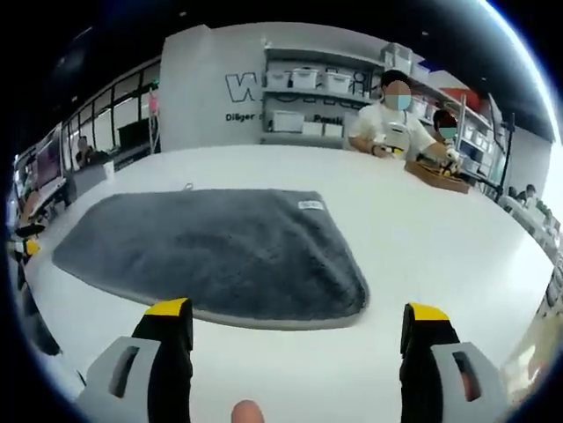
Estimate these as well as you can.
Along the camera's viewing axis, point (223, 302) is 18.9cm out.
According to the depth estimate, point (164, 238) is 27.3cm from the camera.
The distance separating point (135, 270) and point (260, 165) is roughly 55.8cm.
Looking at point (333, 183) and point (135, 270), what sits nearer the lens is point (135, 270).
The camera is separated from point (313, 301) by 20.0cm.
